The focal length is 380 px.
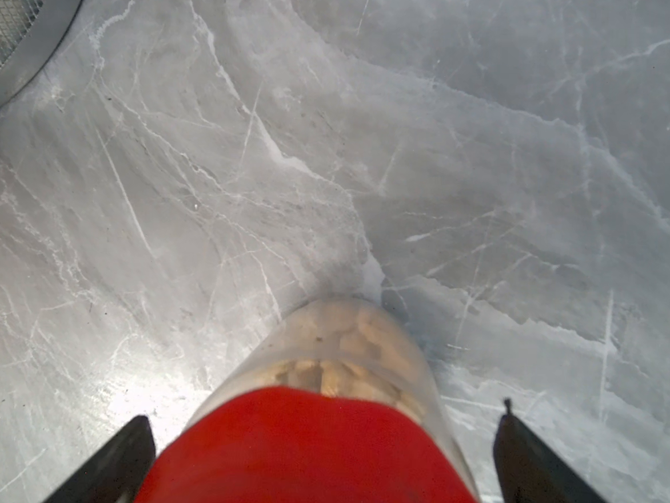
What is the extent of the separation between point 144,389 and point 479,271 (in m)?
0.167

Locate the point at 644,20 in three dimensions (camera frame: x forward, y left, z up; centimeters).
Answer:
(15.9, -13.1, 9.2)

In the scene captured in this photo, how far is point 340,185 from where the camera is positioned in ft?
0.577

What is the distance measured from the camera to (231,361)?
186 mm

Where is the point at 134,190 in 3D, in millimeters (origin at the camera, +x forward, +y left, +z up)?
(187, 100, 29)

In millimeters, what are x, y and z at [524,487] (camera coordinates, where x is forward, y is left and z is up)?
(89, -41, -47)

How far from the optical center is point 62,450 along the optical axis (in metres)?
0.197

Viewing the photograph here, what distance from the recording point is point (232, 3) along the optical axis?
0.177m

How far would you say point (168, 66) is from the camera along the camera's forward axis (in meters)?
0.181

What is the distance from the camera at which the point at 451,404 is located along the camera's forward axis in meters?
0.176

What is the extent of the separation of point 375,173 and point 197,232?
0.293 feet

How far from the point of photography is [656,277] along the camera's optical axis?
0.540ft

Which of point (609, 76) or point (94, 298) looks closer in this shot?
point (609, 76)

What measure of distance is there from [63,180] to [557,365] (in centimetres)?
24.7

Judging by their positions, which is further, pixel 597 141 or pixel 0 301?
pixel 0 301

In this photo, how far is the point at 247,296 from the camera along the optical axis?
0.183 metres

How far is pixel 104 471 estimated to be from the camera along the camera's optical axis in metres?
0.078

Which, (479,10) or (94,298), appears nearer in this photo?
(479,10)

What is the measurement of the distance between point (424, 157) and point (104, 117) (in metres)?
0.159

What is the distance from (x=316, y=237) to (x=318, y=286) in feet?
0.069

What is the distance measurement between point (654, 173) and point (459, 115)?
0.271 feet
